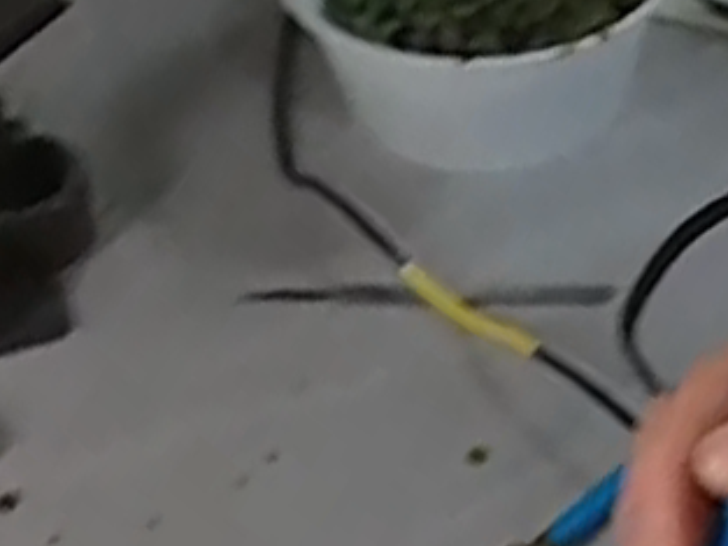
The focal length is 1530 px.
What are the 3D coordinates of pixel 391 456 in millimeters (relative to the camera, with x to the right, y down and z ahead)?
(10, 65, 547)

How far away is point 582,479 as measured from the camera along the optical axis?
525 millimetres

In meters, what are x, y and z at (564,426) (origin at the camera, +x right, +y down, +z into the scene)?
(0.071, 0.054, 0.542)

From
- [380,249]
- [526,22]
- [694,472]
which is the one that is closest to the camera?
[694,472]

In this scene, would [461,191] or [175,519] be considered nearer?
[175,519]

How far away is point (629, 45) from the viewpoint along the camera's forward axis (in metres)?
0.687

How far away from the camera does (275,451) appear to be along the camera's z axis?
21.63 inches

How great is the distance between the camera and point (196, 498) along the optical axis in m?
0.539

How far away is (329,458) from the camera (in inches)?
21.51

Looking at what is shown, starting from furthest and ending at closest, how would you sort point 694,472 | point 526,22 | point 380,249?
point 526,22
point 380,249
point 694,472

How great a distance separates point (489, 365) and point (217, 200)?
152mm

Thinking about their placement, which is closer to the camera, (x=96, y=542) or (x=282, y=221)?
(x=96, y=542)

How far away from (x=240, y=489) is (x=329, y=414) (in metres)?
0.047

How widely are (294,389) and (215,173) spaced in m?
0.125

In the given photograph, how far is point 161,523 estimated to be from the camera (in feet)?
1.749

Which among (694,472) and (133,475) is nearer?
(694,472)

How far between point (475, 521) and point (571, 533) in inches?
1.52

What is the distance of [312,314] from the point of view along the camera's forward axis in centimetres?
59.9

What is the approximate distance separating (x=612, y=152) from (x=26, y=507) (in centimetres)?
28.2

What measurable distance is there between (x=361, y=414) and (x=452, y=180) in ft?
0.432

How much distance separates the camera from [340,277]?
0.608 m

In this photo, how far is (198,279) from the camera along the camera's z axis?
62.7 centimetres

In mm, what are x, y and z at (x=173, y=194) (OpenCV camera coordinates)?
(-81, -34, 658)
